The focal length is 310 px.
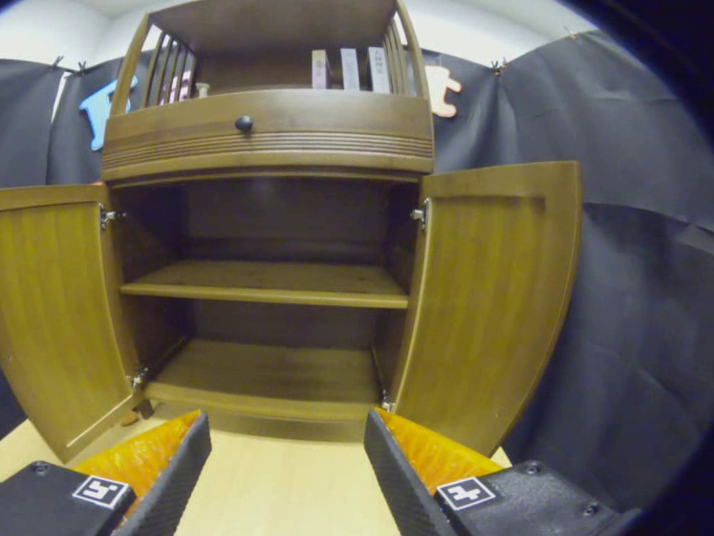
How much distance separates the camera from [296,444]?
1.801 feet

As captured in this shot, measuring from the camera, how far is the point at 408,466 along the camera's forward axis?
0.295 feet

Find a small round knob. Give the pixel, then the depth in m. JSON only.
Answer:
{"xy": [244, 123], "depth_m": 0.387}

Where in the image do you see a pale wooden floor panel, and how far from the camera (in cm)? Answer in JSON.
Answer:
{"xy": [286, 511], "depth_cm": 35.6}

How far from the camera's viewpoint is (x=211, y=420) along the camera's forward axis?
0.57 meters

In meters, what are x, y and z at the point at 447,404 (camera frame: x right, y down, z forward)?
(0.130, 0.196, 0.356)

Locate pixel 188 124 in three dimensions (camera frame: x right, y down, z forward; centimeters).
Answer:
(-25.1, -27.4, 39.1)

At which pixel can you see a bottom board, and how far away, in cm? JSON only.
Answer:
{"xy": [267, 372], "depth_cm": 68.2}

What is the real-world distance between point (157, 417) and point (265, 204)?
0.69 meters

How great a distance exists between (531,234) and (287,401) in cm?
57.2

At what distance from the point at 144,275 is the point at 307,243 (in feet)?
1.39

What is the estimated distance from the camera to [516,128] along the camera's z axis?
102.6 centimetres

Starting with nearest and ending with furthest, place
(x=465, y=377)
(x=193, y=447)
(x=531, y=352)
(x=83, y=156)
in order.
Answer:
(x=193, y=447) < (x=531, y=352) < (x=465, y=377) < (x=83, y=156)

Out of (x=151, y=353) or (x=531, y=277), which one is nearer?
(x=531, y=277)

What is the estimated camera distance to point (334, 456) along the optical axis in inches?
20.74

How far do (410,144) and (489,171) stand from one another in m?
0.18

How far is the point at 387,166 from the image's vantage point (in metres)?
0.43

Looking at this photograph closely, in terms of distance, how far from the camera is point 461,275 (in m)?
0.37

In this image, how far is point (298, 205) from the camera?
78.6 cm

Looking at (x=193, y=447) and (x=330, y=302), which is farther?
(x=330, y=302)
